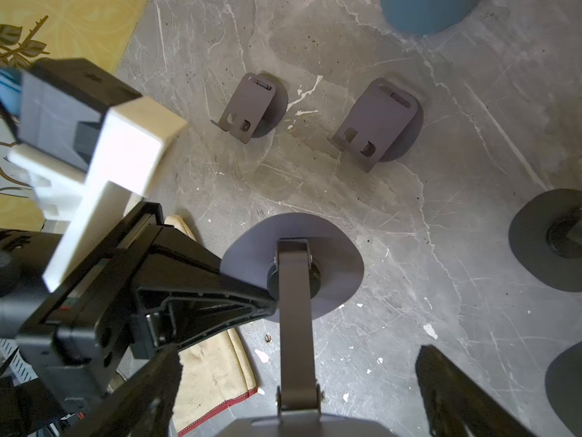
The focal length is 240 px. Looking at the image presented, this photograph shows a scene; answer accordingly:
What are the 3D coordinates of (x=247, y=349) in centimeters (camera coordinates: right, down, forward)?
(-5.4, 15.3, 30.8)

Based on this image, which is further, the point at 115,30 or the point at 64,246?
the point at 115,30

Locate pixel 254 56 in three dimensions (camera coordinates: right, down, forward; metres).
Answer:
(-0.053, -0.219, 0.359)

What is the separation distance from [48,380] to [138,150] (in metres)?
0.102

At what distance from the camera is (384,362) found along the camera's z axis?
0.257m

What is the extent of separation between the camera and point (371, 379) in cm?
25.9

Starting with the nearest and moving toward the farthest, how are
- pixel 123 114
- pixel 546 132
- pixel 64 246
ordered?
pixel 123 114
pixel 64 246
pixel 546 132

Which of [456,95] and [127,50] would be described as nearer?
[456,95]

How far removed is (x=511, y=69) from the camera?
25.3cm

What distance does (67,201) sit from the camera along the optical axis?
10.6 cm

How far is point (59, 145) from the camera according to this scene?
3.50 inches

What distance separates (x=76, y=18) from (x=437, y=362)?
653 mm

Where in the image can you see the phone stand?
(292, 272)

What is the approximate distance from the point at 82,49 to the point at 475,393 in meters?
0.666

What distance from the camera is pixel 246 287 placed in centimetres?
13.6

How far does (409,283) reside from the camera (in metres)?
0.259

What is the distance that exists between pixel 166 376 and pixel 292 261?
65 mm

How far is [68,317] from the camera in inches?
3.95
